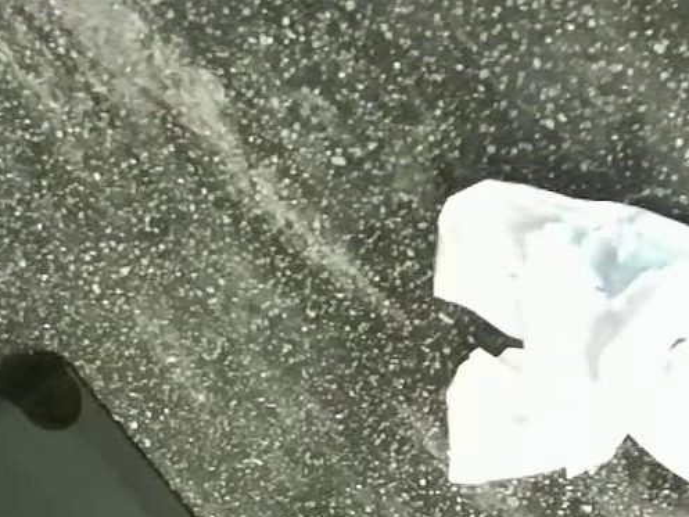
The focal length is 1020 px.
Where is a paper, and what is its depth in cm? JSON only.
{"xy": [595, 279], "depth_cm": 30.6}
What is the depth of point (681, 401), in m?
0.36
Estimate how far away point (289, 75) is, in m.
0.36
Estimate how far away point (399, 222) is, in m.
0.38
